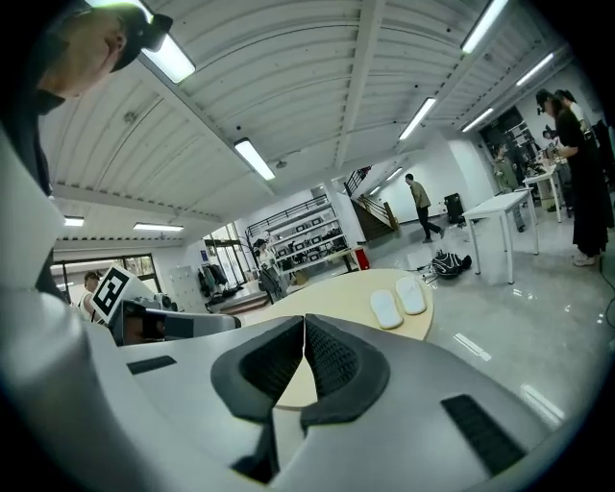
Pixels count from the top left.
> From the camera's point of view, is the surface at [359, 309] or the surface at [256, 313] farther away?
surface at [256, 313]
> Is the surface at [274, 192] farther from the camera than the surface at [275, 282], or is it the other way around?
surface at [274, 192]
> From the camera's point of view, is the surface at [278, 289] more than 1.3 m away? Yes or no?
Yes.
